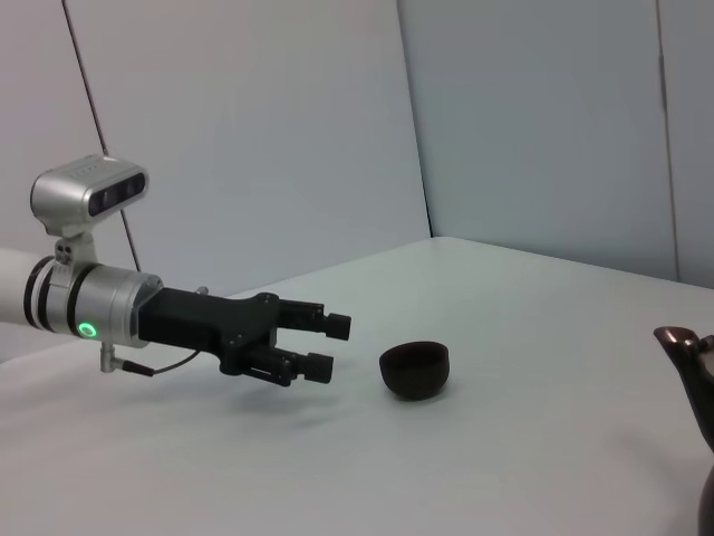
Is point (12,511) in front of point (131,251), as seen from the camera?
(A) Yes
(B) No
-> (A)
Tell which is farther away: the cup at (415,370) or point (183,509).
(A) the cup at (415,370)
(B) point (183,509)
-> (A)
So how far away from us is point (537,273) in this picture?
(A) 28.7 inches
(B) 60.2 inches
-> (A)
